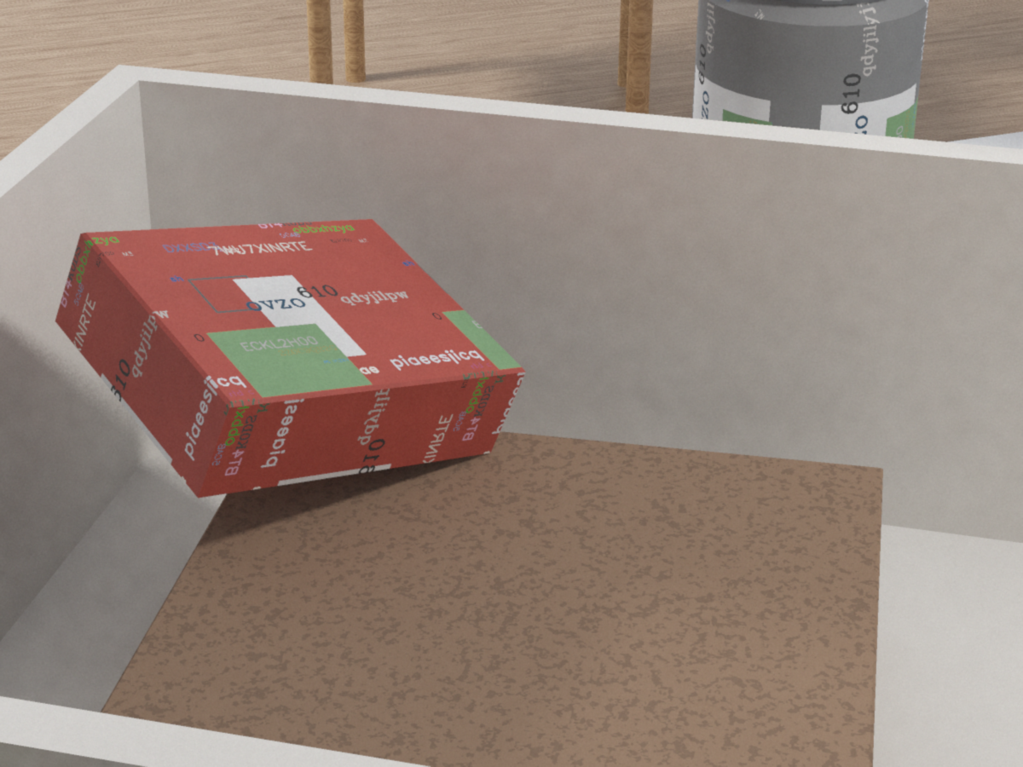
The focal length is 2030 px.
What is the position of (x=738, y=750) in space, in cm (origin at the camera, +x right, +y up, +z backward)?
(4.8, -7.7, -42.7)

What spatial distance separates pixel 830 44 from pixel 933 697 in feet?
0.649

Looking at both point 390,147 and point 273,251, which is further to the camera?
point 390,147

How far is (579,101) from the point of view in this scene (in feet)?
9.086

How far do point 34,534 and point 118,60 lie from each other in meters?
2.433

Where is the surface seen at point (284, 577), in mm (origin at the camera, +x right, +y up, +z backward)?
(-54, -46, -482)

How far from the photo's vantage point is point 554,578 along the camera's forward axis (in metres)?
0.483

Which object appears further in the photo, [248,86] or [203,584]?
[248,86]

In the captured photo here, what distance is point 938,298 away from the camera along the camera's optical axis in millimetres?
562

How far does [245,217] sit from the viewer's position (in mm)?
603

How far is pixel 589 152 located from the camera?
0.567 metres

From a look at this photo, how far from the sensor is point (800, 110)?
0.613 meters

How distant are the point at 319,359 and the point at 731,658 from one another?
12.1 centimetres

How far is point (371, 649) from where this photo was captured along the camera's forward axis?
45.7 cm

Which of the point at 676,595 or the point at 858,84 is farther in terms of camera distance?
the point at 858,84

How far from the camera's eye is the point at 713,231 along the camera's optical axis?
56.9 cm

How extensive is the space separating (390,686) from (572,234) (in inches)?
7.03
